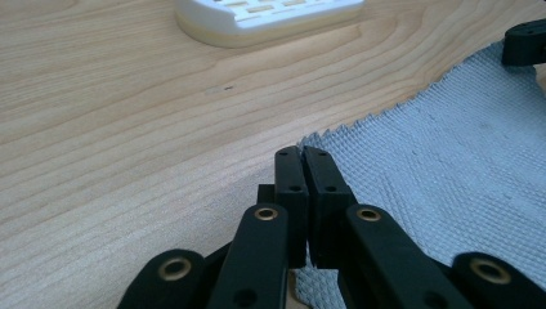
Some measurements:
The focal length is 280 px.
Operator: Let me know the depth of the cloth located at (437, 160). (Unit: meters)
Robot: 0.154 m, roughly.
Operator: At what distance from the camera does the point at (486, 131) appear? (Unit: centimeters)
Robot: It's about 17.8 cm away.
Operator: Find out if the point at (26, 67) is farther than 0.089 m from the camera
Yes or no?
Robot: yes
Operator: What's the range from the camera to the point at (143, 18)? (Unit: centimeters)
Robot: It's about 18.3 cm away.
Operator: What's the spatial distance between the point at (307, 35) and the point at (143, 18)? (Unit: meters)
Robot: Around 0.113 m.
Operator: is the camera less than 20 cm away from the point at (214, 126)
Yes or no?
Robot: yes
